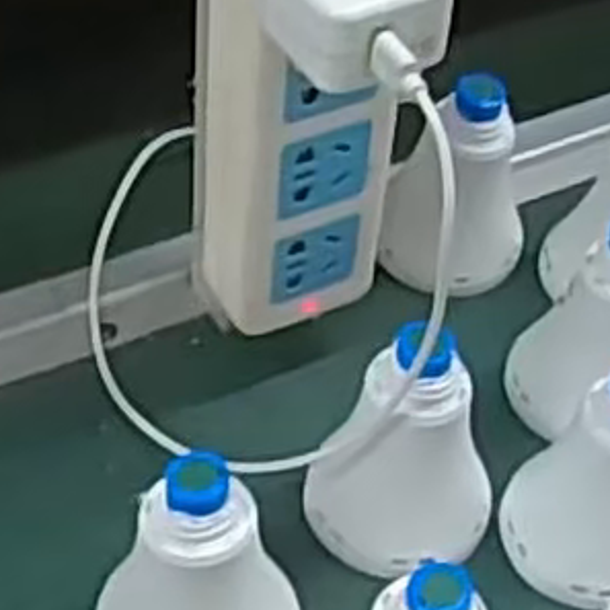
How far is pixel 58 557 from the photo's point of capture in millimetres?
492

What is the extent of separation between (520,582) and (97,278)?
20.4cm

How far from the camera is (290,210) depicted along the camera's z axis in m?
0.481

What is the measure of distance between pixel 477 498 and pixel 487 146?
0.457 feet

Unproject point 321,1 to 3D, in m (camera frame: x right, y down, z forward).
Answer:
(0.004, -0.079, 0.373)

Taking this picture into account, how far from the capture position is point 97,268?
0.573 metres

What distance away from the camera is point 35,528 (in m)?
0.501

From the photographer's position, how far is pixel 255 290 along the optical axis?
50.1cm

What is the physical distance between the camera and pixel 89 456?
52.4 centimetres

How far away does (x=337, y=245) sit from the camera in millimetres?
508

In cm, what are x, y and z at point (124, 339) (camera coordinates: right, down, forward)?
(-7.0, 1.3, 56.2)

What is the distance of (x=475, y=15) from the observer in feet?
3.304

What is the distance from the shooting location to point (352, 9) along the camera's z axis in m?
0.369

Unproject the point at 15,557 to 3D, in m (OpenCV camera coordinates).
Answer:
(-0.098, 0.085, 0.492)
